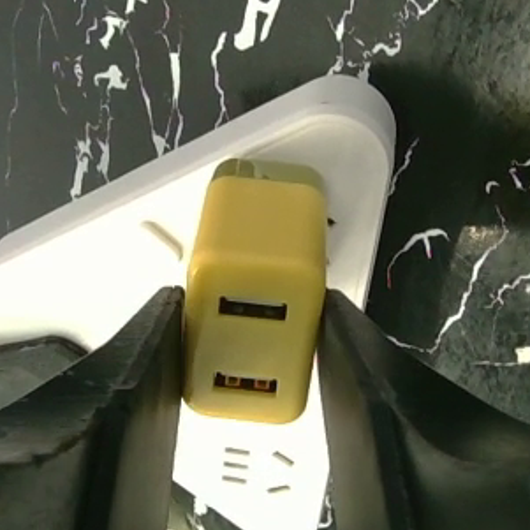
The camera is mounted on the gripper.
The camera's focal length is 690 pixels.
Input: Tell me how long the yellow plug is, end to end. (Unit: millimetres) Tell me briefly.
Output: Around 56 mm, longest side.
Input: How far off is the yellow plug from whoever took this picture (millimetres)? Tell me briefly.
Output: About 127 mm.
Input: Set the gripper width for the yellow plug: how wide is it (millimetres)? Answer in a sentence.
Output: I'd say 26 mm.
Input: Distance from the socket @ (76, 270) to the yellow plug @ (256, 270) (millimetres)? Tell me briefly.
Output: ~77 mm
